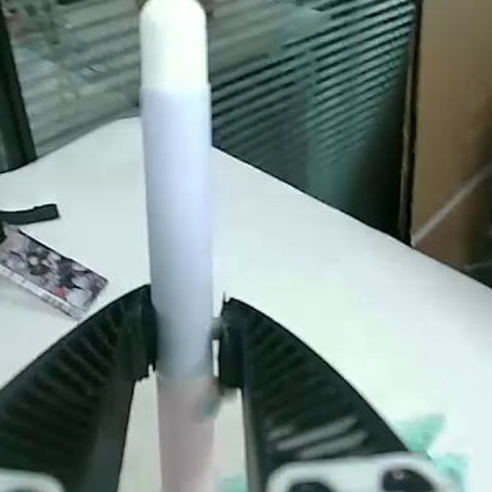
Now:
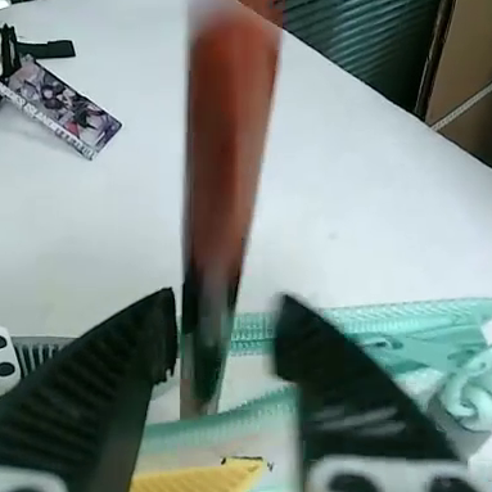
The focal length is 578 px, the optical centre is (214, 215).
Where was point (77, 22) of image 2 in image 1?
[60, 185]
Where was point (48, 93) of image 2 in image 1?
[33, 260]
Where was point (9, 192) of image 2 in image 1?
out of view
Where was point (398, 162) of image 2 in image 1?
[382, 286]
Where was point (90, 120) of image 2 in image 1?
[76, 280]
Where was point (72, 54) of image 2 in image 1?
[57, 216]
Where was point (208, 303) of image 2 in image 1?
moved
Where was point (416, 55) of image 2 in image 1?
[392, 166]
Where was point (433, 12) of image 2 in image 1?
[400, 126]
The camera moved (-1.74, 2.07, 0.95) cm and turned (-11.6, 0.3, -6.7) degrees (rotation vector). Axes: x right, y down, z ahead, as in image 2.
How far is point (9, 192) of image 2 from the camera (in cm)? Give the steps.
Match in image 1: out of view, so can't triangulate
Estimated depth ≈ 44.4 cm
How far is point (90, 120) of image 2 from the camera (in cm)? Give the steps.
Match in image 1: (76, 280)
Lens distortion: small
Without the rotation = (76, 280) rotated by (11.6, -0.3, 6.7) degrees = (73, 146)
Shift in y = 146 − 120 = 26 px
Pixels from centre = 146 − 215 = -69 px
Depth = (focal length × move down − pixels from centre × move ahead) / shift = (578 × 2.07 − (-69) × 0.95) / 26 = (1196.46 − (-65.55)) / 26 = 1262.01 / 26 = 48.5 cm
